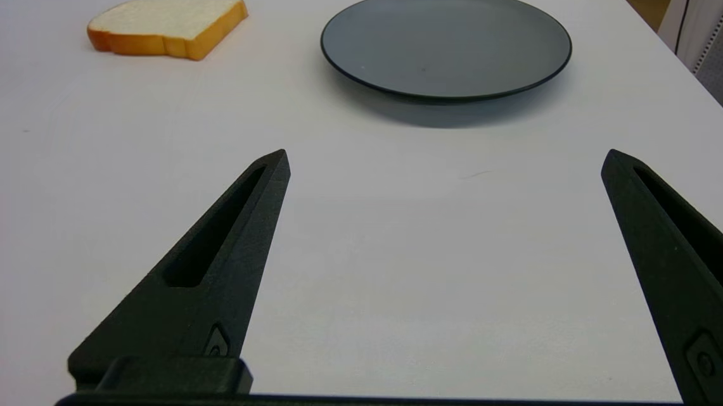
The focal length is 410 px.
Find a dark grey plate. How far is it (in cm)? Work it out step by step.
Location: (445, 42)
Opposite edges: (322, 33), (570, 56)
Size in the image = √((570 − 322)² + (56 − 33)²) = 249 px
Actual size ≈ 23.9 cm
Distance = focal length × actual size / size in the image = 410 × 23.9 / 249 = 39.4 cm
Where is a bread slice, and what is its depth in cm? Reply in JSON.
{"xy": [168, 26], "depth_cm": 44.0}
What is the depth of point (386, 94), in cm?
34.0
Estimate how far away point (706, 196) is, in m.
0.28
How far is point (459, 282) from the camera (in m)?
0.24
